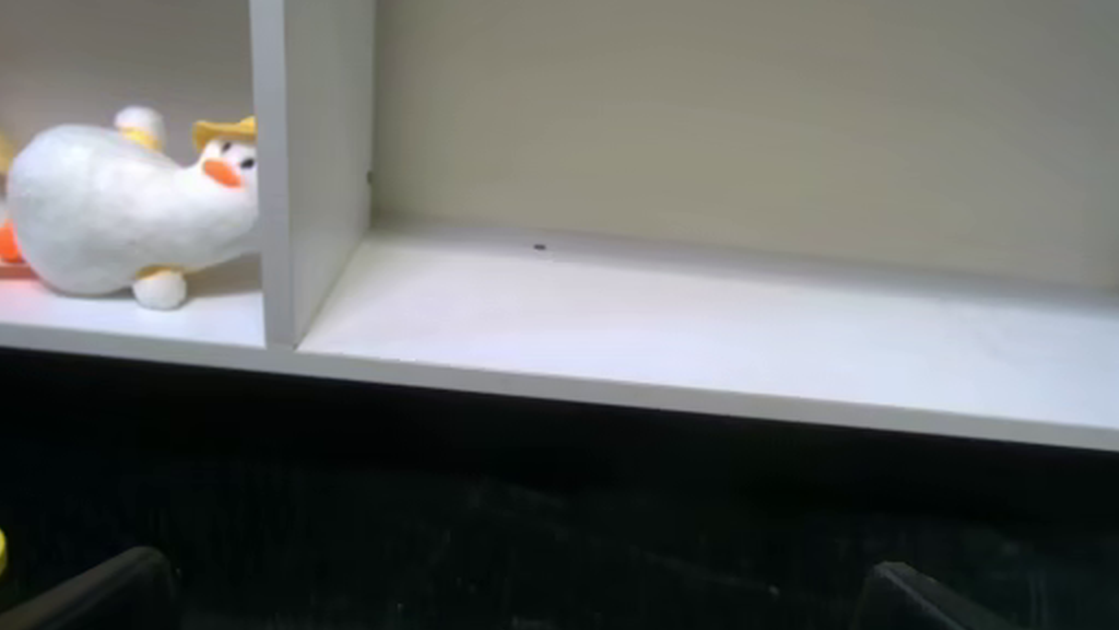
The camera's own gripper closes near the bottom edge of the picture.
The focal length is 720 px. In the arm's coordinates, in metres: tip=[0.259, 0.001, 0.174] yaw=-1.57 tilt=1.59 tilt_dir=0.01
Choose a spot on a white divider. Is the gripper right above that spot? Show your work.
White divider: at (313, 145)
Spot straight below the gripper: below the picture
Gap right in the picture ≈ -0.093 m
Gap up in the picture ≈ 0.235 m
Picture right, in the arm's axes = (cos(yaw), sin(yaw)) = (cos(-1.57), sin(-1.57)) = (0.001, -1.000)
Picture up, in the arm's axes = (-sin(yaw), cos(yaw)) = (1.000, 0.001)
Move = gap right × picture right + gap up × picture up = -0.093 × (0.001, -1.000) + 0.235 × (1.000, 0.001) = (0.235, 0.093) m
Goal = tip + move = (0.259, 0.001) + (0.235, 0.093) = (0.494, 0.094) m
Length of the move = √(0.235² + 0.093²) = 0.253 m
Lined up (within 0.02 m)? 0.253 ≥ 0.02, so no
